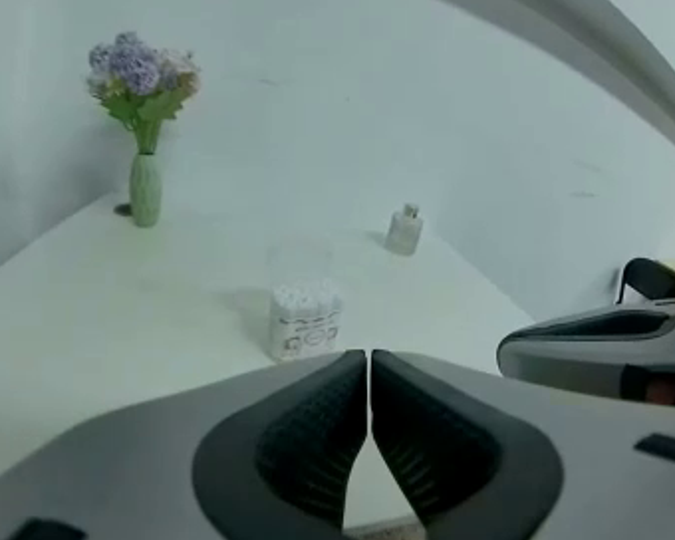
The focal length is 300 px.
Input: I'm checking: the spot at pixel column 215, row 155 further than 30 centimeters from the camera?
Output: yes
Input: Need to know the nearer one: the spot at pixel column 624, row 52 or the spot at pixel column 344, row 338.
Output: the spot at pixel column 344, row 338
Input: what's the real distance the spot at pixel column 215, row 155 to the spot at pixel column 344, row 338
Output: about 47.3 centimeters
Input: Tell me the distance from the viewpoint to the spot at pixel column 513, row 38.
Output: about 54.9 centimeters
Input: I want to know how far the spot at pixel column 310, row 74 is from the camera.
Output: about 53.9 centimeters
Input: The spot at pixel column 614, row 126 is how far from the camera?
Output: about 73.1 centimeters
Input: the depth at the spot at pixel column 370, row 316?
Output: about 43.0 centimeters
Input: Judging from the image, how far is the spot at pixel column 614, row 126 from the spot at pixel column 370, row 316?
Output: about 112.6 centimeters
